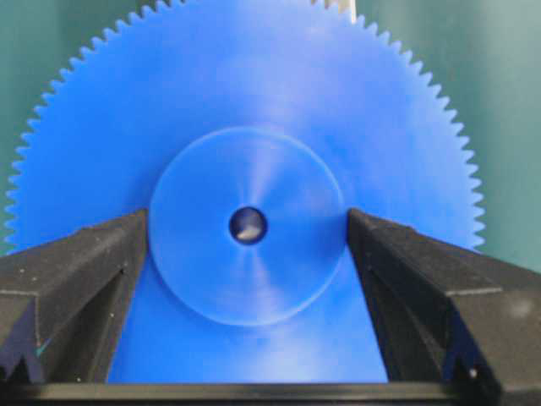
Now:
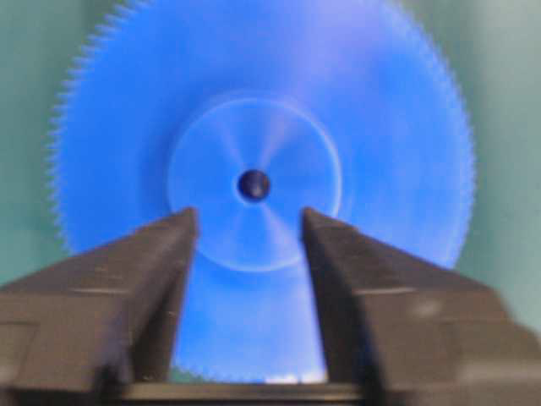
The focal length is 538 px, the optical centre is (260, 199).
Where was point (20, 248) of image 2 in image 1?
out of view
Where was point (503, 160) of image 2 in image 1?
[516, 192]
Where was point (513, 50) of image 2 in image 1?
[529, 73]
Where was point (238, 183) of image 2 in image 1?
[230, 224]
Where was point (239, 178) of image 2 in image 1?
[231, 217]
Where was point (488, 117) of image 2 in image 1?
[501, 145]
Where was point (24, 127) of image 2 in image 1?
out of view
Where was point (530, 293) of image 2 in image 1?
out of view
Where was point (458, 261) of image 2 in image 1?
hidden
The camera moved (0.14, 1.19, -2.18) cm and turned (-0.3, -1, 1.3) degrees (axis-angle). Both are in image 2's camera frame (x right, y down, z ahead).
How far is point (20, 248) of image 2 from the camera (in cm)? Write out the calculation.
Same point in image 1: out of view, so can't triangulate
Estimated depth ≈ 29.7 cm
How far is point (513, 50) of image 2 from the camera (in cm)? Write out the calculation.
Same point in image 1: (529, 73)
Lens distortion: small
Corrected for the turn = (529, 73) rotated by (0.3, 1, -1.3) degrees = (538, 63)
Disparity in x = 538 - 513 = 25 px
Pixels from centre = 538 - 260 = 278 px
Depth = (focal length × move right - pixels from centre × move ahead) / disparity = (538 × 0.14 - 278 × (-2.18)) / 25 = (75.32 - (-606.04)) / 25 = 681.36 / 25 = 27.3 cm
